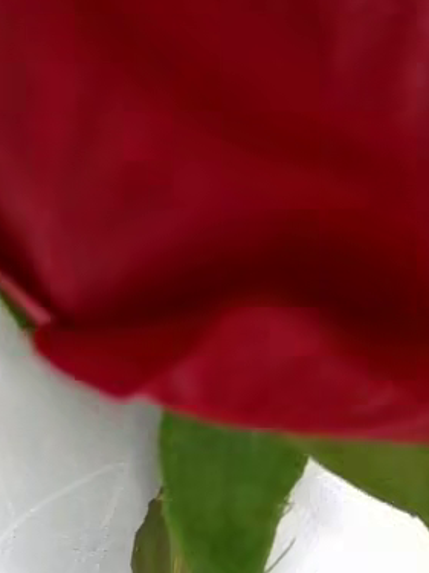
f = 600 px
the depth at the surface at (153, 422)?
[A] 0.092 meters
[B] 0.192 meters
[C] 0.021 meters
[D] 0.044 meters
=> A
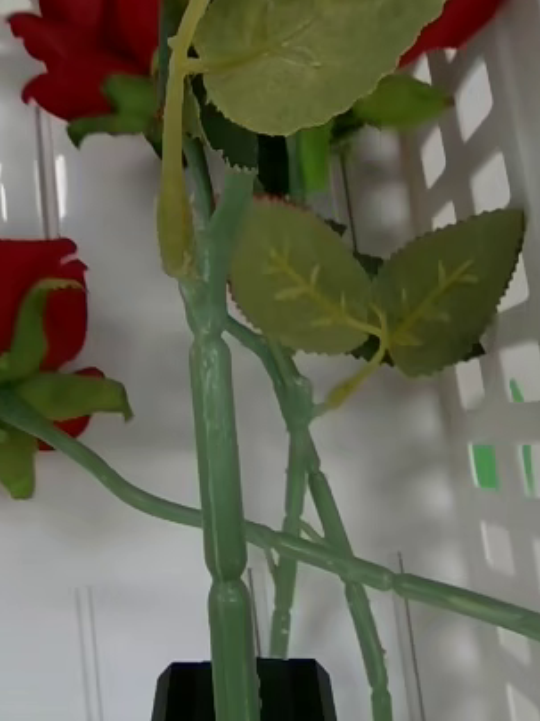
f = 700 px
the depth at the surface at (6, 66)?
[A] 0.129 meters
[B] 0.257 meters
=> B
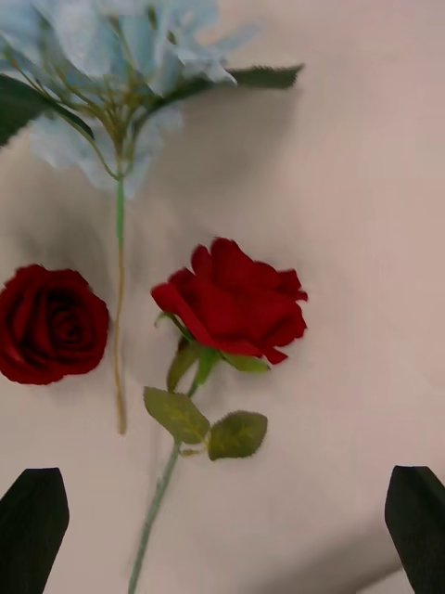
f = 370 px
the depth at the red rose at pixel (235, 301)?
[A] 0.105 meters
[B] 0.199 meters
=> B
